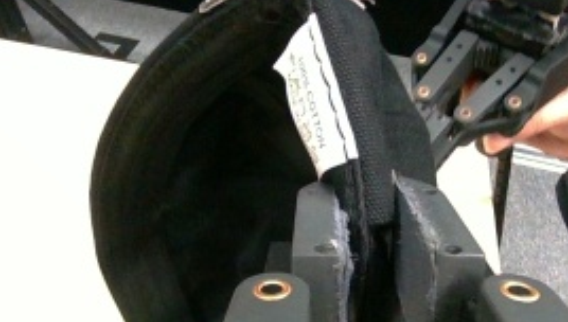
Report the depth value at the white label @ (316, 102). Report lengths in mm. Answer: Around 107 millimetres.
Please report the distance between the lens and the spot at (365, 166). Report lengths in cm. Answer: Around 9.7 centimetres.
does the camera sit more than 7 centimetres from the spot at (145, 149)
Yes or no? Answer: Yes.
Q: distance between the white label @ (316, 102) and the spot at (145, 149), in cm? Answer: Around 7.5 centimetres.
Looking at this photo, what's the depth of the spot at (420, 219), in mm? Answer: Around 86 millimetres.
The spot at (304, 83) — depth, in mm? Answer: Around 109 millimetres.
